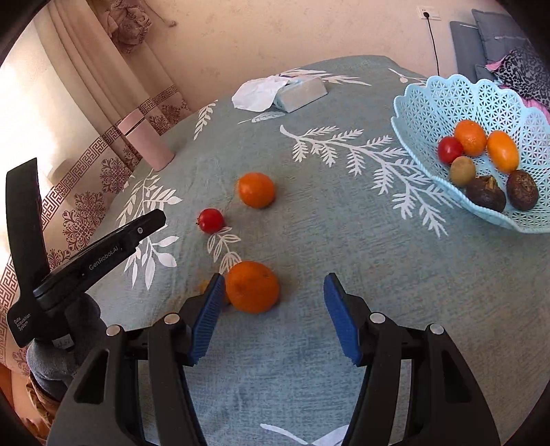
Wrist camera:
lens-to-tomato @ <210, 220> distance (millimeters): 215
camera proximity the light blue lattice basket @ <430, 113> vs the spot at pixel <413, 242>: spot at pixel <413, 242>
the tomato @ <210, 220> ↔ the light blue lattice basket @ <430, 113> distance (millimeters): 274
the spot at pixel <320, 85> depth value (millimeters): 316
camera range to the spot at pixel <349, 151> (millimeters): 218
the spot at pixel <177, 262> distance from lens (millimeters): 225
